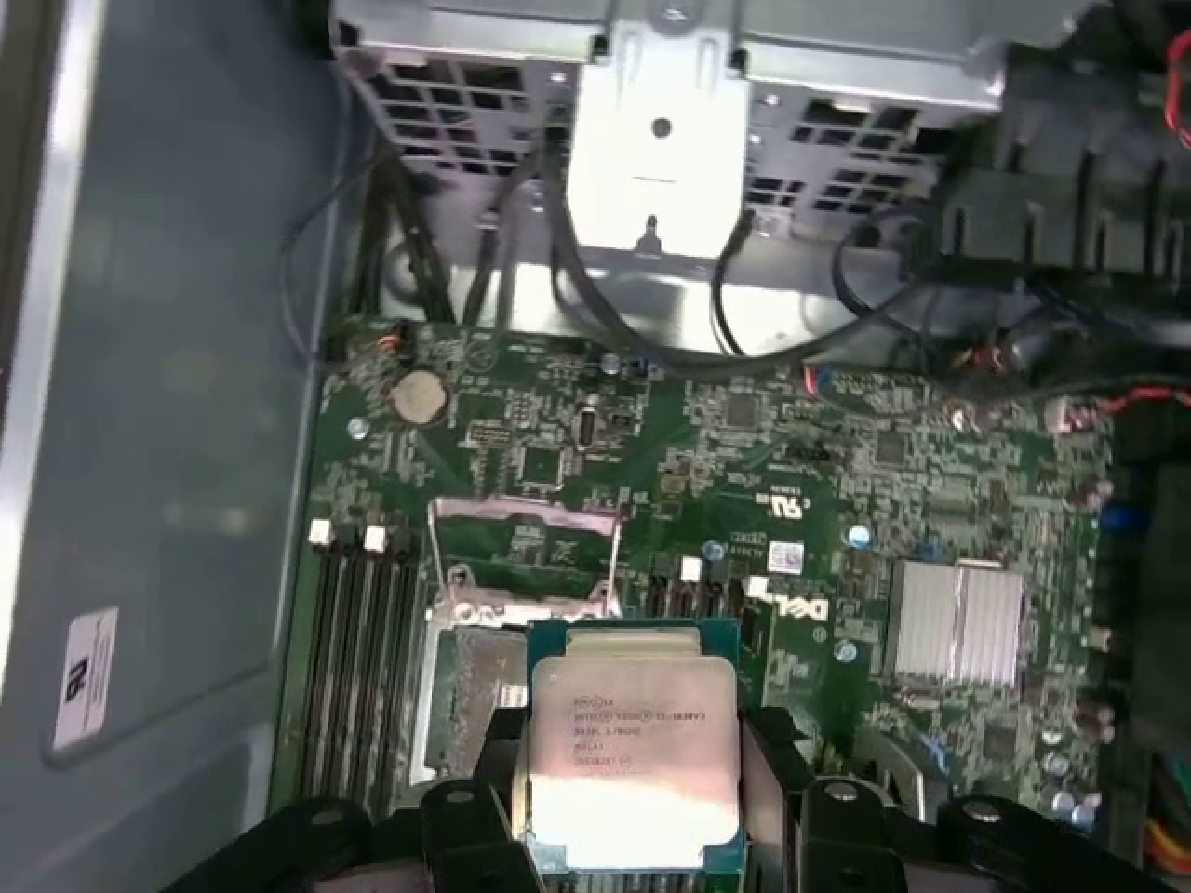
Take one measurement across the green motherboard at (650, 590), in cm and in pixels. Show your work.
Real size ≈ 30.0 cm
Edge pixels: (302, 558), (1088, 632)
Apparent size = √((1088 − 302)² + (632 − 558)²) = 789 px
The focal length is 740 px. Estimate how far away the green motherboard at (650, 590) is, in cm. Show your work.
Depth = focal length × real size / apparent size = 740 × 30.0 / 789 = 28.1 cm
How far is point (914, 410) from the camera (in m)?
0.280
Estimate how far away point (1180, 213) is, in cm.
21.2
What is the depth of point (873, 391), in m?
0.283
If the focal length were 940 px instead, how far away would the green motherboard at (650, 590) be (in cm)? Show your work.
Depth = focal length × real size / apparent size = 940 × 30.0 / 789 = 35.7 cm
